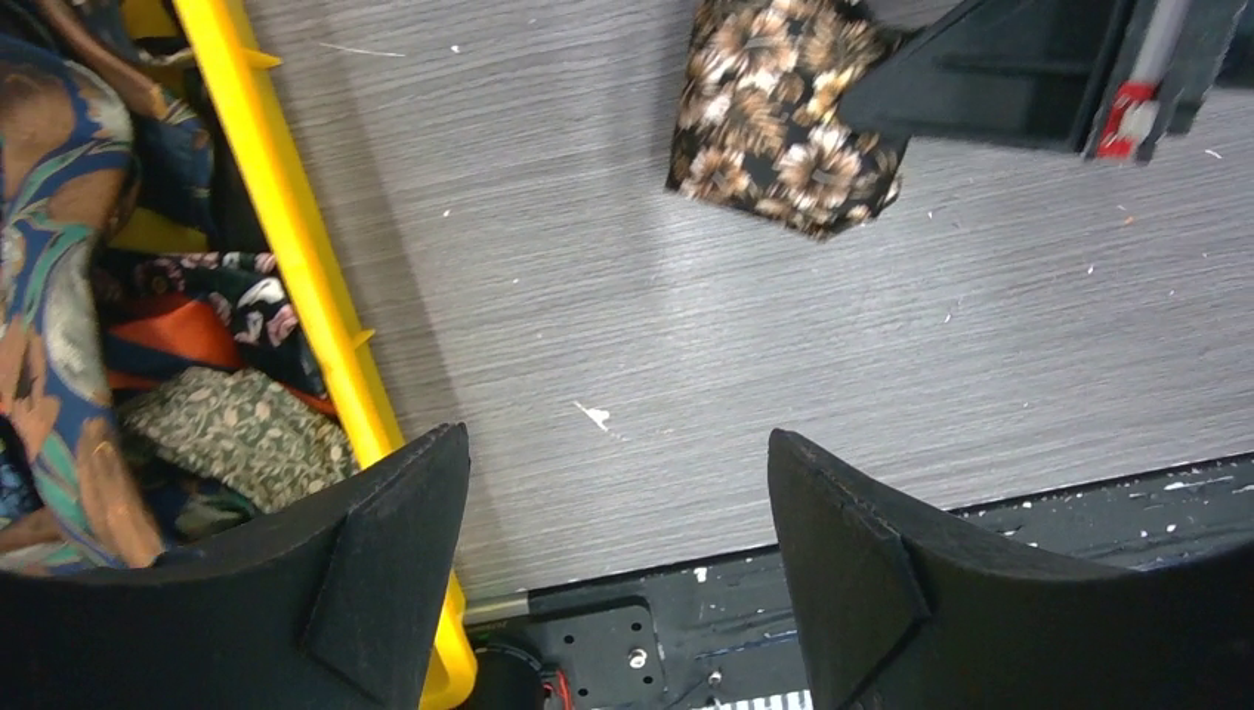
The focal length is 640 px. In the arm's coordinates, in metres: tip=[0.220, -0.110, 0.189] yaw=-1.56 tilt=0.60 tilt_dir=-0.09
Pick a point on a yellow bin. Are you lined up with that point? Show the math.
Yellow bin: at (232, 62)
Spot straight below the gripper: (599, 298)
Offset right in the image ≈ -0.130 m
Offset up in the image ≈ 0.098 m
Image right, in the arm's axes = (cos(yaw), sin(yaw)) = (cos(-1.56), sin(-1.56)) = (0.011, -1.000)
Image up, in the arm's axes = (-sin(yaw), cos(yaw)) = (1.000, 0.011)
Move = offset right × image right + offset up × image up = -0.130 × (0.011, -1.000) + 0.098 × (1.000, 0.011) = (0.097, 0.131) m
Target = tip + move = (0.220, -0.110) + (0.097, 0.131) = (0.317, 0.021) m
Length of the move = √(0.097² + 0.131²) = 0.163 m
Lined up (within 0.02 m)? 0.163 ≥ 0.02, so no
